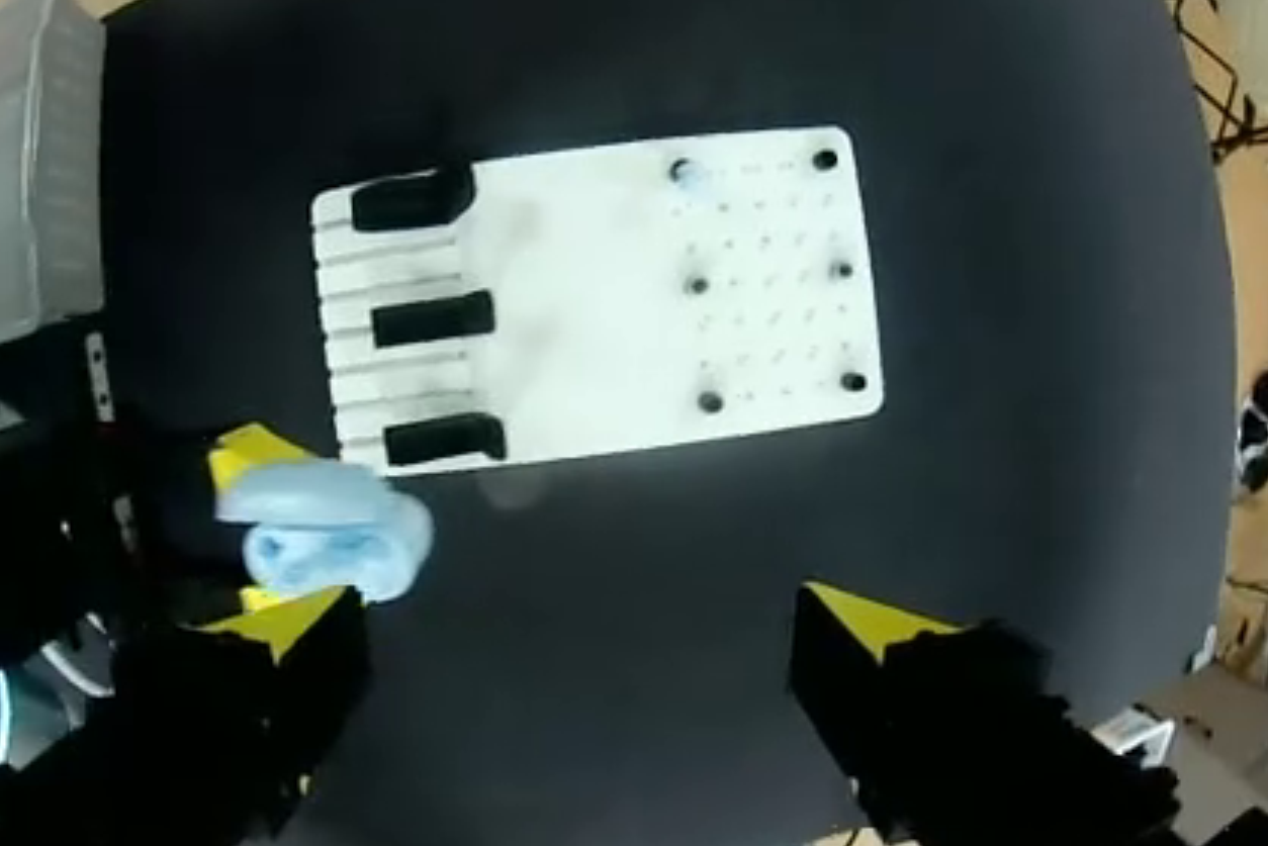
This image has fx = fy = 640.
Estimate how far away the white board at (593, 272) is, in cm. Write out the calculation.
Physical span: about 15.7 cm
Opposite edges: (578, 149), (615, 450)
Span in pixels = sqrt((615 - 578)^2 + (450 - 149)^2) = 303 px
Depth = focal length * physical span / span in pixels = 640 * 15.7 / 303 = 33.2 cm
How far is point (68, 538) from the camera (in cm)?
15.8
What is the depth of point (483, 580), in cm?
34.3
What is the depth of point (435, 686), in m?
0.35
